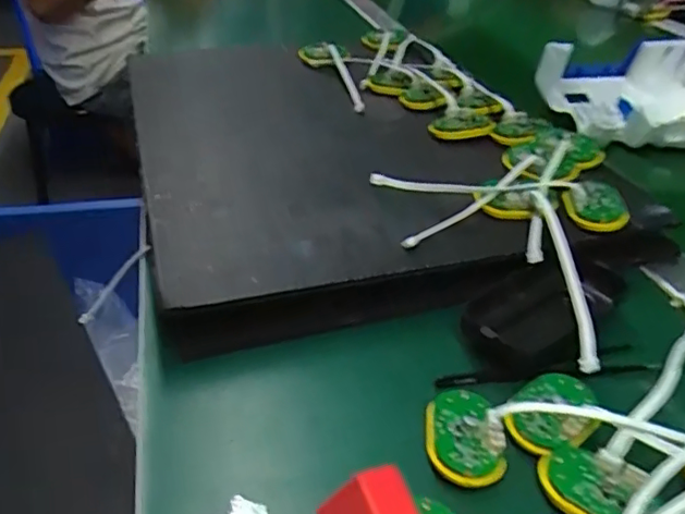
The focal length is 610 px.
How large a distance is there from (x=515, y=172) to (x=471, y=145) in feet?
0.254

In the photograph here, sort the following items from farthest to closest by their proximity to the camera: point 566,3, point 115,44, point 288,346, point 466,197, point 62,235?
point 566,3
point 115,44
point 62,235
point 466,197
point 288,346

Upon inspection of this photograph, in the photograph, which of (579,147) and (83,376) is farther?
(83,376)

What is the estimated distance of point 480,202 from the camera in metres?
0.418

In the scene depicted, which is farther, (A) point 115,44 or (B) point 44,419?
(A) point 115,44

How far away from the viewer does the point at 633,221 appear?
424 mm

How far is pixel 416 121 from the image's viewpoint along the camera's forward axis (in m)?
0.542

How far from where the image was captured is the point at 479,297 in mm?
375

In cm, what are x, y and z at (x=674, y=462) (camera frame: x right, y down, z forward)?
(14.3, 8.9, 27.2)

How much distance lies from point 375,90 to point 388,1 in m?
1.312

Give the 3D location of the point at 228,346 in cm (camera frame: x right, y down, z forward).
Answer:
(-6.9, 5.4, 36.5)

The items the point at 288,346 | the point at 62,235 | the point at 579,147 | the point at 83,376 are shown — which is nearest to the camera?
the point at 288,346

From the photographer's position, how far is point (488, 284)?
0.382m

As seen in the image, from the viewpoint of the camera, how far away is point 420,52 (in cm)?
68.7

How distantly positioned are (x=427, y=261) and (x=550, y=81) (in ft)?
1.078

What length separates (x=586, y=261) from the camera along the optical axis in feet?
1.279

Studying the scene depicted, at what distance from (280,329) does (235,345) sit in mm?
28

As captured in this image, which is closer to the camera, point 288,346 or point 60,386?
point 288,346

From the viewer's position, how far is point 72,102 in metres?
1.413

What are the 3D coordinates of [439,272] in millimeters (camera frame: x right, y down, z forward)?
(60, 10, 384)

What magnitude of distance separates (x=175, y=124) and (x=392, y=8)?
1.027m

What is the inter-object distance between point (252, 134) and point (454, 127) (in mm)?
419

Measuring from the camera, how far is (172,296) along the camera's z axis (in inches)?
14.02
